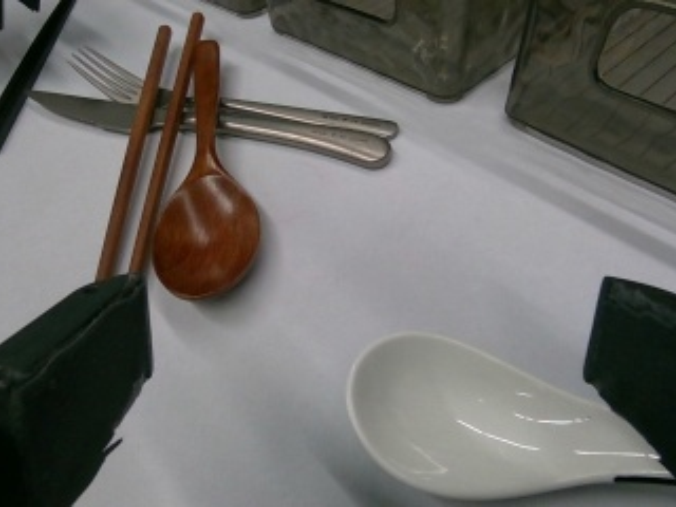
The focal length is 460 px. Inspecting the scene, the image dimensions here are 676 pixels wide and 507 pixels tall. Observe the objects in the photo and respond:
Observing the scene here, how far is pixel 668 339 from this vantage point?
7.0 cm

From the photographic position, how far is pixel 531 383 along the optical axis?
0.132 meters

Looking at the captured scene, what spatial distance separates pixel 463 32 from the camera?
0.672 ft

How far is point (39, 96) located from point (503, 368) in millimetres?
294

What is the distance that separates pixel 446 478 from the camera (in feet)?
0.374

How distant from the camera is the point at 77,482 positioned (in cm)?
6.4

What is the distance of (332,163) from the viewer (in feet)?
0.686

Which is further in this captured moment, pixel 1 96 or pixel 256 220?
pixel 1 96

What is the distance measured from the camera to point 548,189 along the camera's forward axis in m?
0.186

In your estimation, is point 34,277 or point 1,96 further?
point 1,96

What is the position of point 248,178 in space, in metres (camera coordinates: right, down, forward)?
(-0.041, -0.034, 0.209)

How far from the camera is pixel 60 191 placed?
21.9 centimetres

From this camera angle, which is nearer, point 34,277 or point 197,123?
point 34,277

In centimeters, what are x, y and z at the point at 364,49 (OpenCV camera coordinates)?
(1.4, -11.0, 24.7)

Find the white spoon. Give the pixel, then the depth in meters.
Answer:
(497, 421), 0.125 meters

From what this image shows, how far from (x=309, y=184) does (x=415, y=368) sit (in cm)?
10.1

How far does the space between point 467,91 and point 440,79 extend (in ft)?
0.064

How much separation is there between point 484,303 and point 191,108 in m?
0.179
